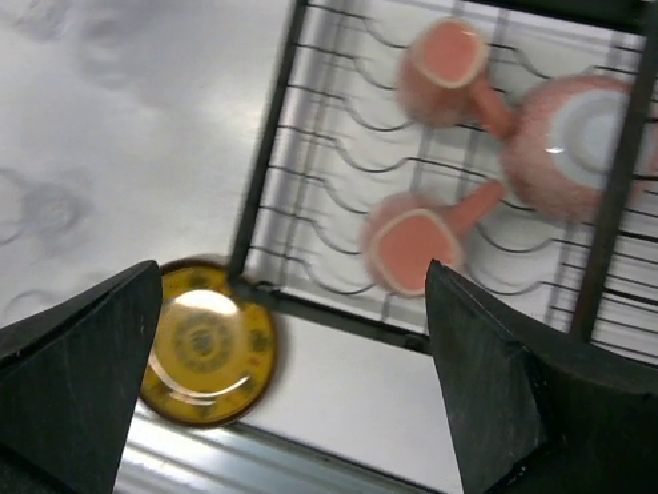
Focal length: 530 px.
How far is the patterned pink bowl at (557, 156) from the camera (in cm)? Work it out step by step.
Actual size ≈ 10.4 cm
Opposite edges: (540, 211), (582, 75)
Size in the image = √((582 - 540)² + (211 - 75)²) = 142 px
Depth = focal length · actual size / size in the image = 530 · 10.4 / 142 = 38.8 cm
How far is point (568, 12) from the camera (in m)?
0.40
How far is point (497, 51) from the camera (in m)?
0.43
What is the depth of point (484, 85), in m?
0.35
